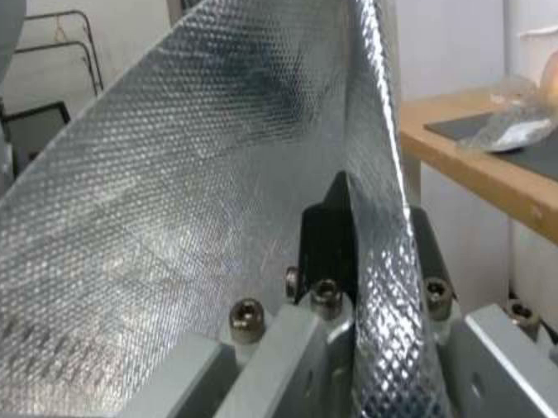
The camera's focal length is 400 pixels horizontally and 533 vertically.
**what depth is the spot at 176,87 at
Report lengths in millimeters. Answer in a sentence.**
From the lens, the spot at 176,87 is about 155 mm away.

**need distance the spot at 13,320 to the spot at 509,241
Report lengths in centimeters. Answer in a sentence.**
Between the spot at 13,320 and the spot at 509,241, the distance is 161.0 cm.

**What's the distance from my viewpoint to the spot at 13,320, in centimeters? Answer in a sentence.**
The estimated depth of the spot at 13,320 from the camera is 15.4 cm.

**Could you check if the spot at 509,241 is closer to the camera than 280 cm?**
yes

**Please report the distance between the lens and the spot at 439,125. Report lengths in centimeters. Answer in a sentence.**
Looking through the camera, the spot at 439,125 is about 59.5 cm away.

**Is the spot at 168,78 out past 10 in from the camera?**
no

